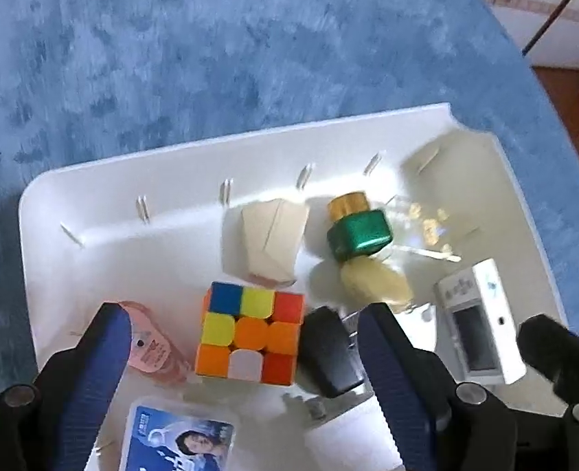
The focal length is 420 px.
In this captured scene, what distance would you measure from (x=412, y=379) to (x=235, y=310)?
0.16m

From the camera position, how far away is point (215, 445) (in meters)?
0.20

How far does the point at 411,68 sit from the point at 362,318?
0.35 metres

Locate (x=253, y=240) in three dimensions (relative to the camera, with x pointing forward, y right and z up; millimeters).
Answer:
(281, -24, -3)

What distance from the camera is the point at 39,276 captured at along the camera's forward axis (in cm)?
19.9

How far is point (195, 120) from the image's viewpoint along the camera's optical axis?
0.33m

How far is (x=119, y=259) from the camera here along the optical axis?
0.920 ft

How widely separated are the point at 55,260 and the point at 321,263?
18.5 cm

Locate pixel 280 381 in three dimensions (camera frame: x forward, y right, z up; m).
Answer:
(0.226, -0.004, -0.081)

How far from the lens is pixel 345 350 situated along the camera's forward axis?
271 millimetres

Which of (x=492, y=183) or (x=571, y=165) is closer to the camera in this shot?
(x=492, y=183)

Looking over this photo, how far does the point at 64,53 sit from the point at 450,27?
0.43 meters

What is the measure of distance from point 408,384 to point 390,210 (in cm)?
25.4

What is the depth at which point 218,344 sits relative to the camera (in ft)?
0.74

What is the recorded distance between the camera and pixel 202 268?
0.956 feet

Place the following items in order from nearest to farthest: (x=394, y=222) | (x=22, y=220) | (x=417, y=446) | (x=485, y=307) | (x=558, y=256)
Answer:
(x=417, y=446) → (x=22, y=220) → (x=485, y=307) → (x=394, y=222) → (x=558, y=256)

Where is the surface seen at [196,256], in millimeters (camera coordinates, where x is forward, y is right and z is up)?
(293, -65, -15)

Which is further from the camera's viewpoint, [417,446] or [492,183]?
[492,183]

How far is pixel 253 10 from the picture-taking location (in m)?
0.38

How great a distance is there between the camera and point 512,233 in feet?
0.91

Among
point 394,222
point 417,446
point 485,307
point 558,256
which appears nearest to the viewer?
point 417,446

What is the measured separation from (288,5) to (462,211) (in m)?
0.27

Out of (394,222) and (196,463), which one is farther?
(394,222)
